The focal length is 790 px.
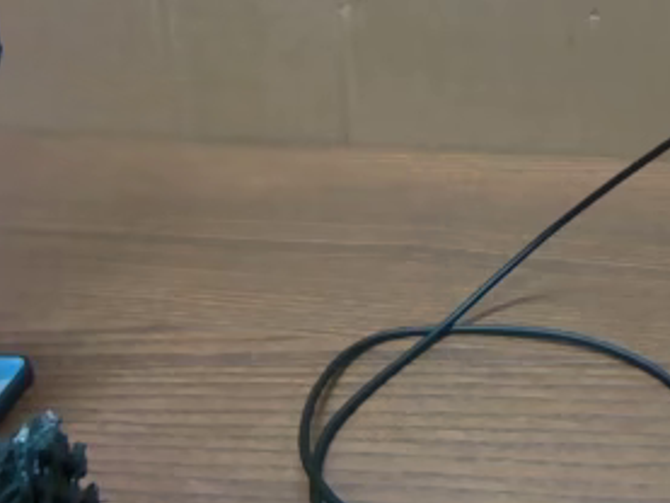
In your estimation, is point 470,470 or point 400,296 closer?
point 470,470

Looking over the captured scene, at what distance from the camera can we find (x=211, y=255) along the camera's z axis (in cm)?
51.7

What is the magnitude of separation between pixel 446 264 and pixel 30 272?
0.253 m

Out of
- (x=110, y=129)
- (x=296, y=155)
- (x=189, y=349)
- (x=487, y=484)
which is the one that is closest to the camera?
(x=487, y=484)

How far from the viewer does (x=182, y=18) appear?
64.4 centimetres

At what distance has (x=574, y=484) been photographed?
32.4 centimetres

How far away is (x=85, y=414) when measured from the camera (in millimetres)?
399

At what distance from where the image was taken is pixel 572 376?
381 millimetres

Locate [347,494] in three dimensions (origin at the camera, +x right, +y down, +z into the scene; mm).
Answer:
(7, 99, 337)

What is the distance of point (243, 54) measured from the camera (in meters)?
0.645

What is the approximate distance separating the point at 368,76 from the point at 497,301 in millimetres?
255

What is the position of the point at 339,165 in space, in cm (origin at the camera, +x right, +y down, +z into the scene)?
(0.6, -6.8, 62.1)

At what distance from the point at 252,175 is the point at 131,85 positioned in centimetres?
15.0

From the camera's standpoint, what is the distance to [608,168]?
0.579 metres

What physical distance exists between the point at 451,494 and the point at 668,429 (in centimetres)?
10.4

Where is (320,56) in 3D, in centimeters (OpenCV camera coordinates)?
(-1.0, -15.5, 62.7)

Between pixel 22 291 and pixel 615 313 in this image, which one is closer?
pixel 615 313

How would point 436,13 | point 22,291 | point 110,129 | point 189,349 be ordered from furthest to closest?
point 110,129, point 436,13, point 22,291, point 189,349

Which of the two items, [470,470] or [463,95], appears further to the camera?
[463,95]

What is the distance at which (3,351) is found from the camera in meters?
0.448

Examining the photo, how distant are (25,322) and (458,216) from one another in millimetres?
266

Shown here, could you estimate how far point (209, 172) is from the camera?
0.625 metres
